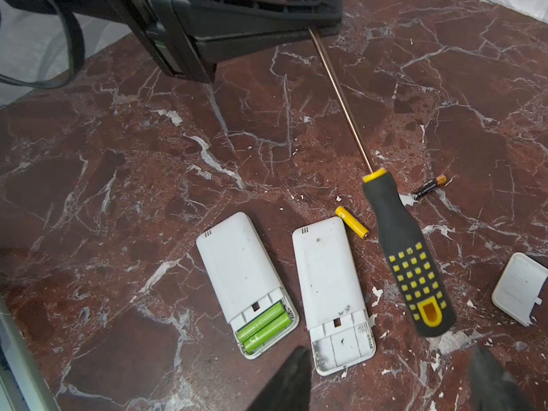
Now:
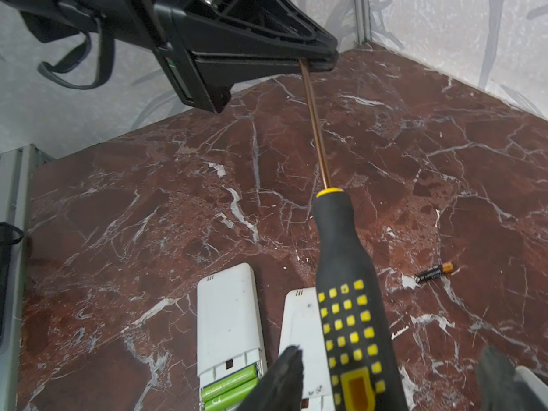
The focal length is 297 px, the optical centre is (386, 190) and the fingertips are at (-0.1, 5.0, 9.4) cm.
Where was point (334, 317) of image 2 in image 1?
[405, 270]
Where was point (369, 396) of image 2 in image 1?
[437, 311]
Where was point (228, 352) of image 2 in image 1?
[251, 297]
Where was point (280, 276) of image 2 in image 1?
[279, 217]
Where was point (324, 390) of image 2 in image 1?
[353, 308]
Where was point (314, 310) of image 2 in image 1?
[326, 244]
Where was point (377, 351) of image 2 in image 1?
[438, 285]
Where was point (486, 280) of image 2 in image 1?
[477, 185]
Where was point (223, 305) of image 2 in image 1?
[231, 256]
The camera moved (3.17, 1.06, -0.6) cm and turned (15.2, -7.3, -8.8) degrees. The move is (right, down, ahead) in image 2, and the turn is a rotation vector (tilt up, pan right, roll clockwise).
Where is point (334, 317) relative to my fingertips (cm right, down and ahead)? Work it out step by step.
In image 1: (405, 270)
Lens distortion: small
Without the rotation = (405, 270) rotated by (-15.2, 7.3, 8.8) degrees = (427, 371)
Parallax in x = 427 − 334 = 93 px
Pixels from centre = 427 − 386 = 41 px
Depth = (focal length × move right − pixels from centre × move ahead) / parallax = (297 × 3.17 − 41 × (-0.6)) / 93 = (941.49 − (-24.6)) / 93 = 966.09 / 93 = 10.4 cm
Right of the camera ≈ -1.8 cm
Down from the camera ≈ 4.2 cm
From the fingertips = (right, down, depth) − fingertips = (-1.8, 4.2, 10.4) − (-0.1, 5.0, 9.4) = (-1.7, -0.8, 1.0) cm
If I closed now, would that point be between the fingertips? maybe
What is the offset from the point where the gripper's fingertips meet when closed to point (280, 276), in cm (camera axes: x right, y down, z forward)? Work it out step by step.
In image 1: (279, 217)
Lens distortion: small
Without the rotation = (279, 217) rotated by (-15.2, 7.3, 8.8) degrees = (307, 283)
Parallax in x = 307 − 280 = 27 px
Pixels from centre = 307 − 386 = -79 px
Depth = (focal length × move right − pixels from centre × move ahead) / parallax = (297 × 3.17 − (-79) × (-0.6)) / 27 = (941.49 − 47.4) / 27 = 894.09 / 27 = 33.1 cm
Right of the camera ≈ -11.8 cm
Down from the camera ≈ 8.9 cm
From the fingertips = (right, down, depth) − fingertips = (-11.8, 8.9, 33.1) − (-0.1, 5.0, 9.4) = (-11.7, 3.9, 23.7) cm
If I closed now, would that point be between the fingertips? no
